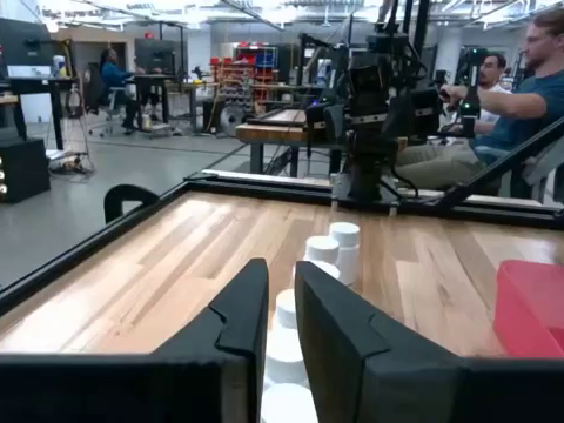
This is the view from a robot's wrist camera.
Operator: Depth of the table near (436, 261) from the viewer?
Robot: 556 mm
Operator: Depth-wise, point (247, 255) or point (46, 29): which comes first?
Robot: point (247, 255)
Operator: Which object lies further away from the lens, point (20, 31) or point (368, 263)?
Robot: point (20, 31)
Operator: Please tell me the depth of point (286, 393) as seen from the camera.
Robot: 309 mm
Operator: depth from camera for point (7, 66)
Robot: 3655 mm
